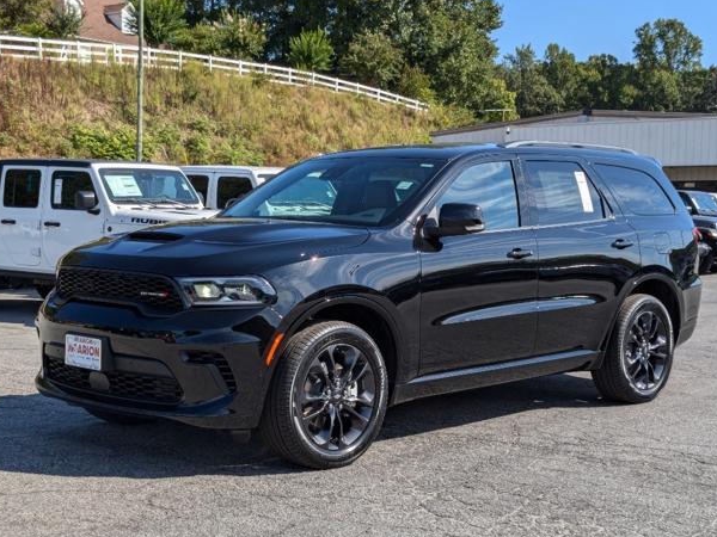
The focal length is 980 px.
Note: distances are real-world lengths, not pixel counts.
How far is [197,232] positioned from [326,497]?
1654mm

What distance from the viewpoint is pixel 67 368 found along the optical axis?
5376 mm

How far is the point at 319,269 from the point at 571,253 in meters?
2.20

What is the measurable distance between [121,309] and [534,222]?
2.80 m

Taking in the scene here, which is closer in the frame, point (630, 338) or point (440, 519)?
point (440, 519)

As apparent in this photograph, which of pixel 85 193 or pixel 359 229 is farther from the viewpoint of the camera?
pixel 85 193

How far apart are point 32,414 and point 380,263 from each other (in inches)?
103

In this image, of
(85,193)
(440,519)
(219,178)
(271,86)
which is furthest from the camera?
(271,86)

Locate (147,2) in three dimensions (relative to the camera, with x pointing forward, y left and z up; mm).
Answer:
(48715, 10465, 13194)

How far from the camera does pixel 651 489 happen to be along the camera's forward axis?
200 inches

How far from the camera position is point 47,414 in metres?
6.39

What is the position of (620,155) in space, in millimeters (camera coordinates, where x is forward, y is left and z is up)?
(7576, -2031, 874)

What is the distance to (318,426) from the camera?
523 centimetres

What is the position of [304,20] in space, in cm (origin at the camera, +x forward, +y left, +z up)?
(6452, 358, 1632)

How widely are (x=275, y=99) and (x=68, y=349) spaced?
136 feet

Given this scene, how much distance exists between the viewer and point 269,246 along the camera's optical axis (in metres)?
5.16

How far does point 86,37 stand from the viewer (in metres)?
58.9

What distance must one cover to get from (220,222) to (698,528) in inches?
123

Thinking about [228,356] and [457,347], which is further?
[457,347]

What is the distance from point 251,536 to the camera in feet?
13.7

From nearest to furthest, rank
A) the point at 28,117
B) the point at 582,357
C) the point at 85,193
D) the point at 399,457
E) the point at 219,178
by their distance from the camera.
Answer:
the point at 399,457
the point at 582,357
the point at 85,193
the point at 219,178
the point at 28,117

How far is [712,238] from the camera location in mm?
21743

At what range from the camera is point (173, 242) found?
17.4 feet
